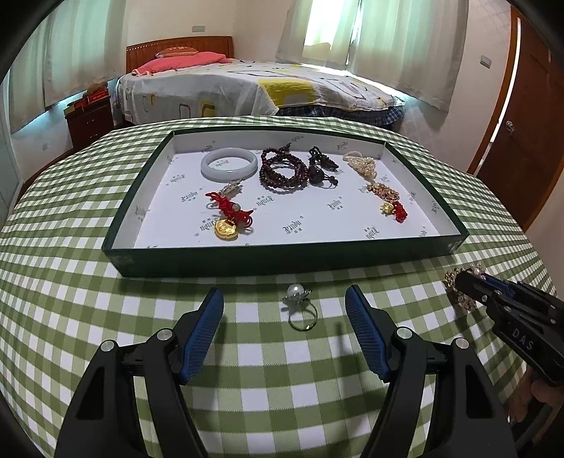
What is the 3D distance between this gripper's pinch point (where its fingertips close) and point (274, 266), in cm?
2.1

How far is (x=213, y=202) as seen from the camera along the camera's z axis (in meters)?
0.20

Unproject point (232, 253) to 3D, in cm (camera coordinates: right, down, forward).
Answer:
(-3.2, 1.0, 12.6)

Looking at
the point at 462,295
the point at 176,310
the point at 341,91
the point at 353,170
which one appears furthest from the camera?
the point at 341,91

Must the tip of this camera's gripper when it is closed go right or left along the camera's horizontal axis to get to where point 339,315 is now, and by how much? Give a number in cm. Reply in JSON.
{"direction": "right", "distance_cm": 3.7}

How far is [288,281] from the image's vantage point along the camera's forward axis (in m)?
0.15

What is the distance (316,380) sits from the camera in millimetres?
107

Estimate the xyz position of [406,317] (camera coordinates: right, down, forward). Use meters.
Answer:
(0.094, 0.064, 0.141)

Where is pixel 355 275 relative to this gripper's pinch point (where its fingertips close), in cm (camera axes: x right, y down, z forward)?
(5.5, -0.3, 3.3)

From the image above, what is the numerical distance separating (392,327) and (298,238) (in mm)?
115

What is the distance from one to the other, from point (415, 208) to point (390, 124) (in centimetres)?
145.5

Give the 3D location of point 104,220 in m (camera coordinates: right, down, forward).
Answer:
(-0.189, -0.016, 0.167)

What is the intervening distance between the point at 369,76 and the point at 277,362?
1.88 m

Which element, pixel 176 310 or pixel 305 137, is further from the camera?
pixel 305 137

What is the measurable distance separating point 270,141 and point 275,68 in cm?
102.6

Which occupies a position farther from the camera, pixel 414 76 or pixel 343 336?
pixel 414 76

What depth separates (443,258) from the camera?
7.48 inches

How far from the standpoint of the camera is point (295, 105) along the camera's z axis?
562 mm

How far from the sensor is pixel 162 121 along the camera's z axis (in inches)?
32.75

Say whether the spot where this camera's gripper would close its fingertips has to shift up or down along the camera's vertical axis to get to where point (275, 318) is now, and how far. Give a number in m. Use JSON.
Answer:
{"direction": "down", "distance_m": 0.019}

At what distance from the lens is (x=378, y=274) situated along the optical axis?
167 millimetres

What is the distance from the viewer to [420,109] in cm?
122.3

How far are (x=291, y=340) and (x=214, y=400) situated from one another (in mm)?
61

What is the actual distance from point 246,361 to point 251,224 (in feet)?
0.36

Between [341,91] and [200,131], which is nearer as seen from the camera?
[200,131]

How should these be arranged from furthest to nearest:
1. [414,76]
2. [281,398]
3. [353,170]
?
[414,76] > [353,170] > [281,398]

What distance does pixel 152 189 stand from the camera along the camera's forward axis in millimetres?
192
